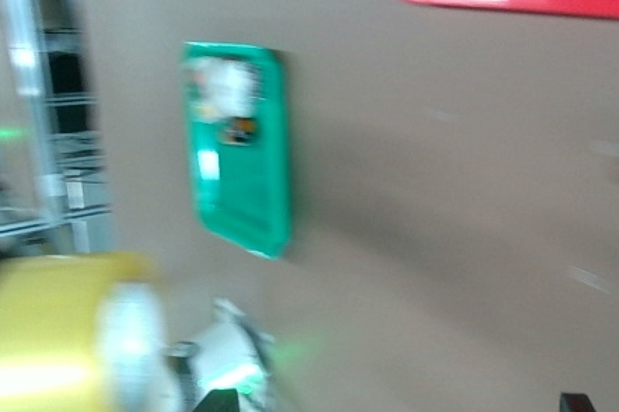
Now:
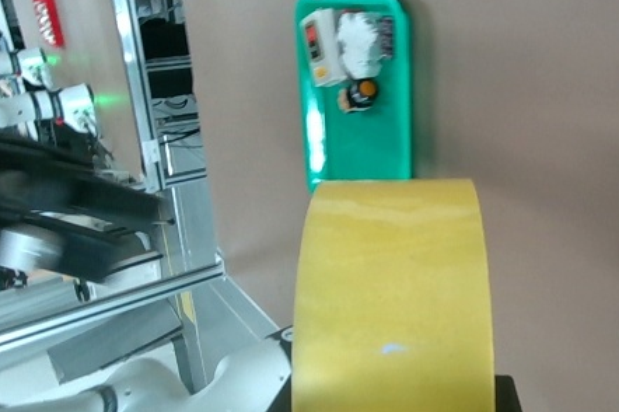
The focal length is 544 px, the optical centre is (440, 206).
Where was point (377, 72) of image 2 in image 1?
[254, 111]
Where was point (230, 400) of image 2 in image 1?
hidden
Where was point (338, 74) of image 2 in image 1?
[218, 113]
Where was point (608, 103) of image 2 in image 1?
[424, 138]
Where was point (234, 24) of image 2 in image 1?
[135, 65]
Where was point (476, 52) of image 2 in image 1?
[331, 96]
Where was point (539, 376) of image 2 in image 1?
[392, 371]
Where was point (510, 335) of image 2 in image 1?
[368, 337]
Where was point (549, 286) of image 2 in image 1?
[393, 291]
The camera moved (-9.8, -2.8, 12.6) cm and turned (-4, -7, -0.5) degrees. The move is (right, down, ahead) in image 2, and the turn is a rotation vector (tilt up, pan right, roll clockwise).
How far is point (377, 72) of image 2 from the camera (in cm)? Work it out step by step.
Match in image 1: (254, 111)
Lens distortion: small
Without the rotation = (254, 111) rotated by (4, 7, 0.5) degrees = (324, 74)
Disparity in x = 324 - 377 = -53 px
Pixels from centre = 324 - 440 = -116 px
Depth = (focal length · move right - pixels from centre · move ahead) / disparity = (544 · (-9.8) - (-116) · 12.6) / (-53) = (-5331.2 - (-1461.6)) / (-53) = -3869.6 / (-53) = 73.0 cm
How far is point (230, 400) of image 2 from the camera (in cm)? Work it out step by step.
Match in image 1: hidden, so can't triangulate
Estimated depth ≈ 76.5 cm
